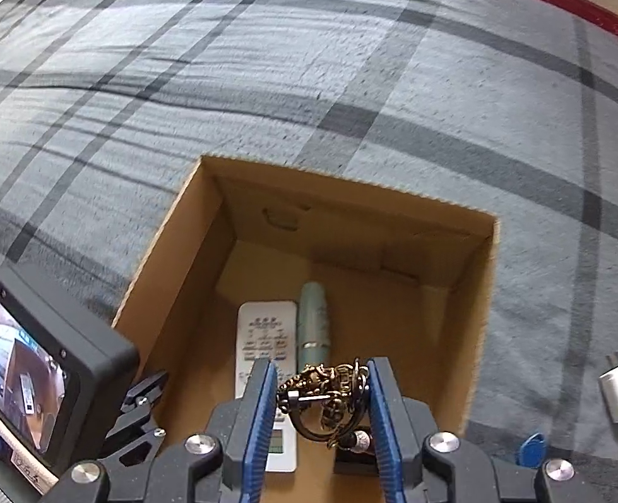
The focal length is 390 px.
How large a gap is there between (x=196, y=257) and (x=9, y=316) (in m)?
0.17

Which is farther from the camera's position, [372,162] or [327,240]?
[372,162]

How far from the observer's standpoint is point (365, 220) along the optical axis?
0.28 meters

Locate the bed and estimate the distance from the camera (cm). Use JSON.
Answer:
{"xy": [392, 84], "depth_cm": 47.3}

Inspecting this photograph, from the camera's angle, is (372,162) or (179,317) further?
(372,162)

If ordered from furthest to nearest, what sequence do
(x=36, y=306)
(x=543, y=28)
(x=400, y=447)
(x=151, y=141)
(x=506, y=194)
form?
(x=543, y=28) → (x=151, y=141) → (x=506, y=194) → (x=36, y=306) → (x=400, y=447)

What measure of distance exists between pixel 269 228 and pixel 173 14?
58.3 cm

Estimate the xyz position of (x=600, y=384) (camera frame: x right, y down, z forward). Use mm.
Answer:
(272, 121, 273)

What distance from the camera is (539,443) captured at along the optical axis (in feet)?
0.83

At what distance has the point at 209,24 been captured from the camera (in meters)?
0.60

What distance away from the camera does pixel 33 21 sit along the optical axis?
71.9cm

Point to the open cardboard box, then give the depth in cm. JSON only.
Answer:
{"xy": [168, 236], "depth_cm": 25.8}

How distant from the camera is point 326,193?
26.7 cm

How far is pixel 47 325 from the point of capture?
12.7cm

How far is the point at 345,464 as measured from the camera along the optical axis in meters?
0.25

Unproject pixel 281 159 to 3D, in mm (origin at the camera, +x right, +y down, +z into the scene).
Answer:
(-31, -101, 418)

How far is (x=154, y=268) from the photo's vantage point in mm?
250

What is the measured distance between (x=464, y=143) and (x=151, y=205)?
0.36m

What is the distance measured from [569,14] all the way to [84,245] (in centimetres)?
95.6
